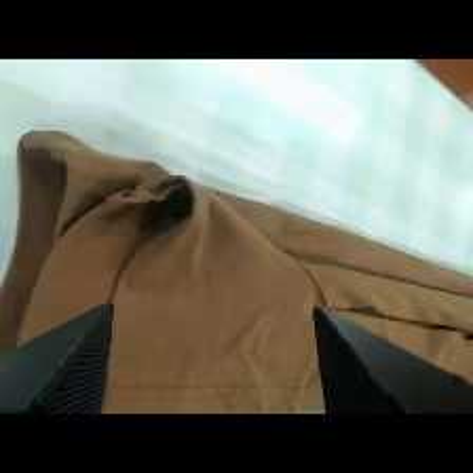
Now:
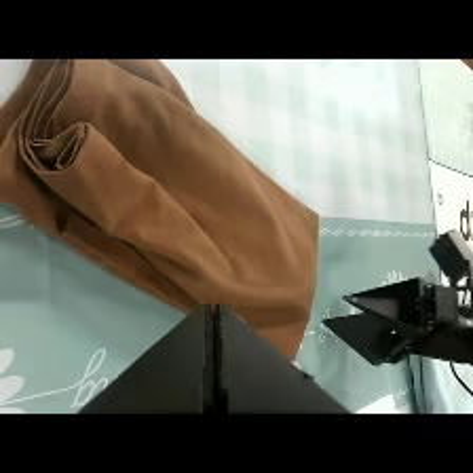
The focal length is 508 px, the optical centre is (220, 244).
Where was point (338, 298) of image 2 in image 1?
out of view
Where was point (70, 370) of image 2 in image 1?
out of view
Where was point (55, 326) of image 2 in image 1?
out of view
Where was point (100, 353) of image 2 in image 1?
out of view
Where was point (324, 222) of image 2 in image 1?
out of view
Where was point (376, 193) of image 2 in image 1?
out of view
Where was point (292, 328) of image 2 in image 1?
out of view
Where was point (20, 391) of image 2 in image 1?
out of view
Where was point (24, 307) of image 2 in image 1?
out of view
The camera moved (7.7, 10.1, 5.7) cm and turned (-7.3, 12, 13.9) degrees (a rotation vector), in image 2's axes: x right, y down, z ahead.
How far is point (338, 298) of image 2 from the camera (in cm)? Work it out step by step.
Match in image 1: out of view, so can't triangulate
Estimated depth ≈ 61.8 cm
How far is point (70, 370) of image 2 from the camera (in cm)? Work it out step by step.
Match in image 1: out of view, so can't triangulate
Estimated depth ≈ 34.7 cm
